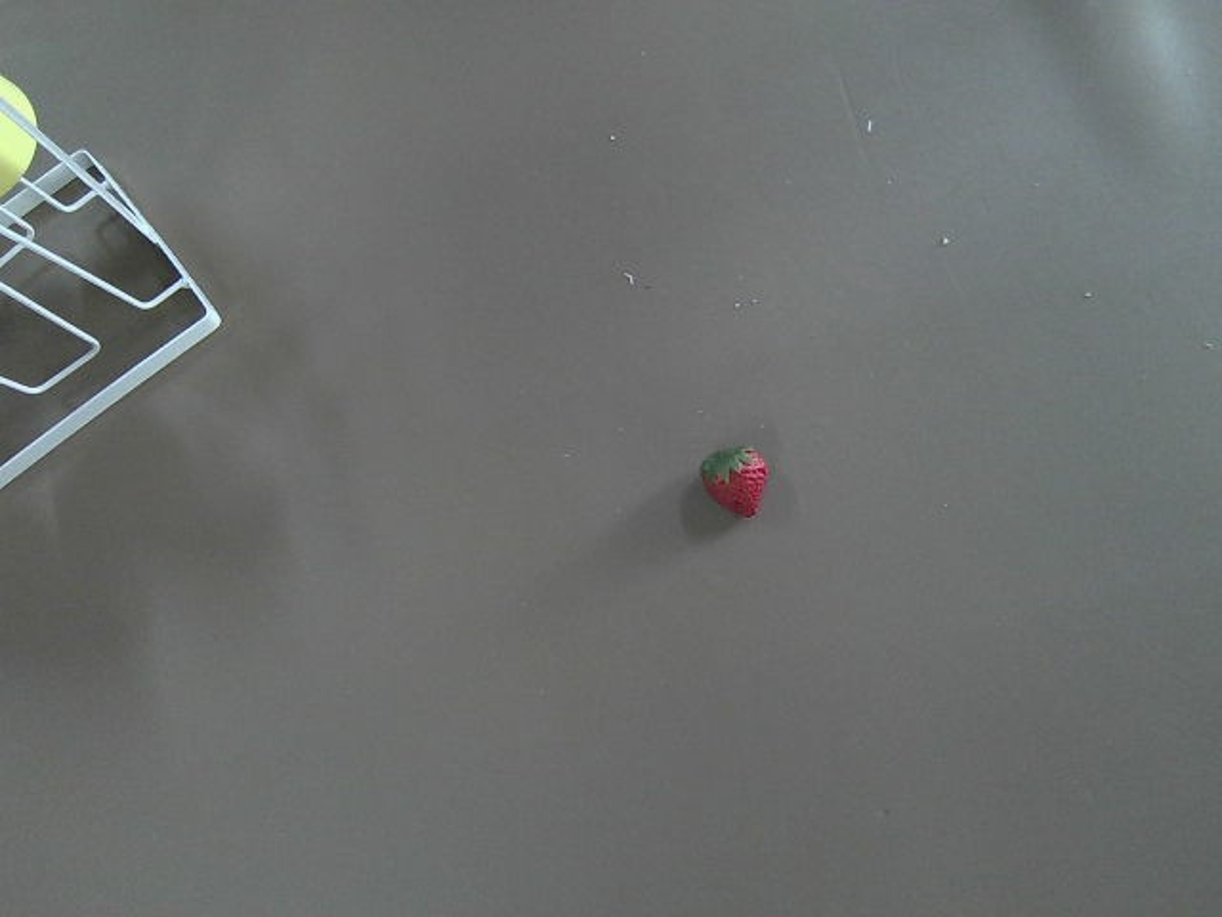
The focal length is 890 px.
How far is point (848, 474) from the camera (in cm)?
46.3
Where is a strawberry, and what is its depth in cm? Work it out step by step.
Location: (732, 472)
Endpoints: (735, 447), (735, 511)
Size in pixels = 511 − 447 = 64 px
True size ≈ 3.2 cm
Depth = focal length × true size / size in pixels = 890 × 3.2 / 64 = 44.5 cm
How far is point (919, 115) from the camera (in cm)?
50.7
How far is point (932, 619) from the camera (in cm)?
44.7
